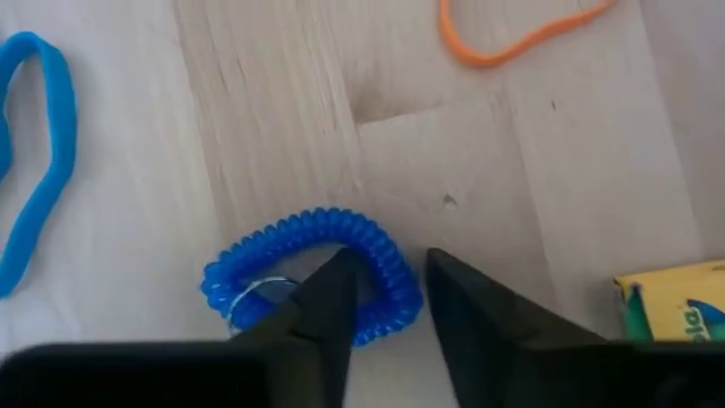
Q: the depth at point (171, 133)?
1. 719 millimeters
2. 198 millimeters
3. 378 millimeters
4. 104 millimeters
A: 4
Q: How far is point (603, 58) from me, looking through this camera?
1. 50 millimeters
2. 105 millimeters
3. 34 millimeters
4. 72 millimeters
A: 2
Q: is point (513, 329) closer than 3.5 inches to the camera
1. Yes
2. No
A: 1
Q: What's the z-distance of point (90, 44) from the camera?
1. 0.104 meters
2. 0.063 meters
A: 1
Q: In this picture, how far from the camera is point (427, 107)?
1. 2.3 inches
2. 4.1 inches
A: 2
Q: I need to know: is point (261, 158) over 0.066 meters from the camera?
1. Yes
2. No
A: 1
